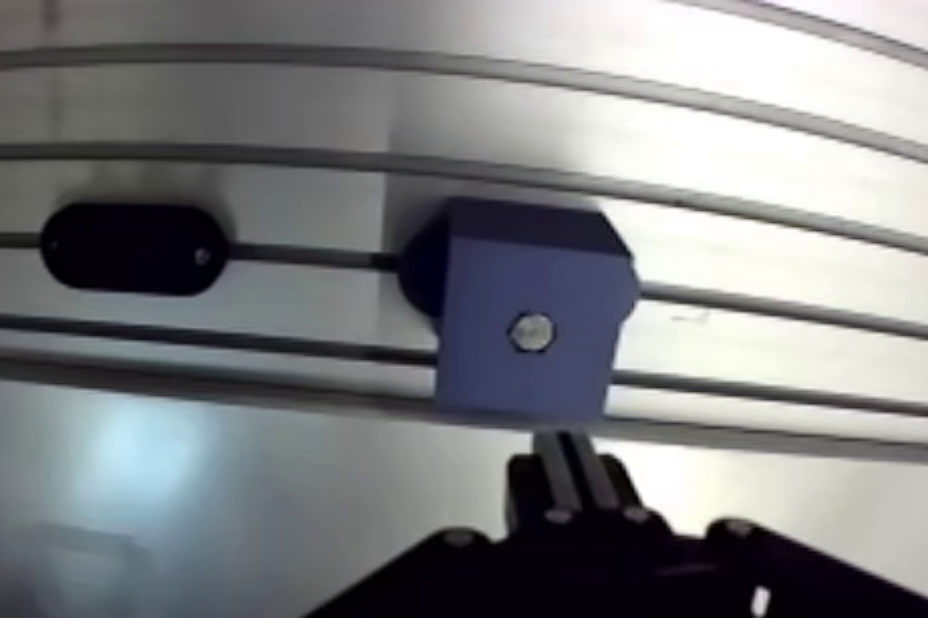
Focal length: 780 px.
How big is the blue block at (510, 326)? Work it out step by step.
True size ≈ 9.7 cm
Opposite edges: (500, 413), (525, 203)
Size in the image = √((525 - 500)² + (413 - 203)²) = 211 px
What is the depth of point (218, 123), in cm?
34.6
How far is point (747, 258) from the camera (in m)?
0.367
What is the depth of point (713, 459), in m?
0.410
